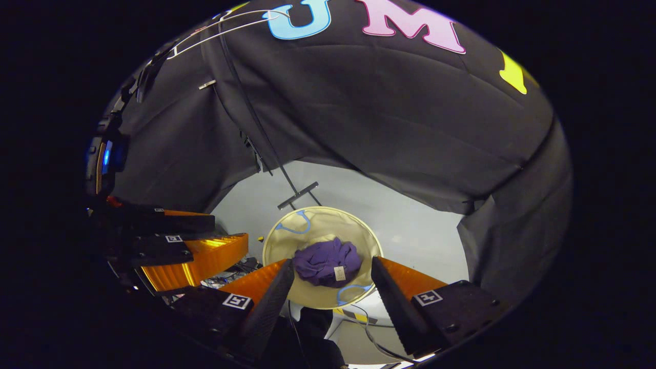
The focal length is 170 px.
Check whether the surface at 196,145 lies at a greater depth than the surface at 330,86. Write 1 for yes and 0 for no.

1

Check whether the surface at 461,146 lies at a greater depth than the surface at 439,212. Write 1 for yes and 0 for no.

0

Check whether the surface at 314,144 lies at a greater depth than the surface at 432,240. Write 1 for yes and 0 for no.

1

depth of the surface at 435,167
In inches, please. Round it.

Approximately 27 in.

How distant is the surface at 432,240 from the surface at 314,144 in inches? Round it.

Close to 38 in.

